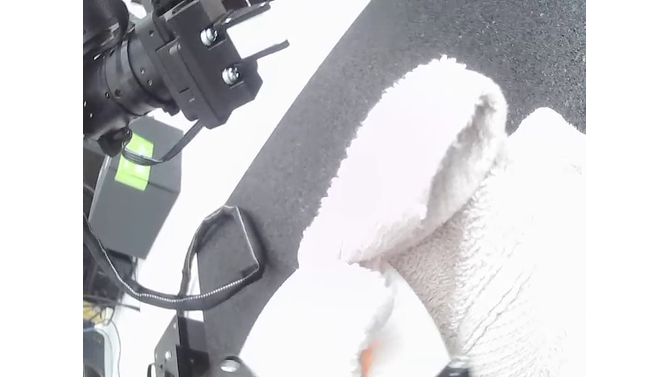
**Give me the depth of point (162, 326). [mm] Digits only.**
605

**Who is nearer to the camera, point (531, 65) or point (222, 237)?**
point (531, 65)

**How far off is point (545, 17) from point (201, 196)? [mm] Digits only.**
526

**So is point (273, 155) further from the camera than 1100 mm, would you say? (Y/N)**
N

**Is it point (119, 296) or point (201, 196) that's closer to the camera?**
point (201, 196)

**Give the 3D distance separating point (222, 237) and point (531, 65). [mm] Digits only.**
373

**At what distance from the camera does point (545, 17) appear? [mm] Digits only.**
216

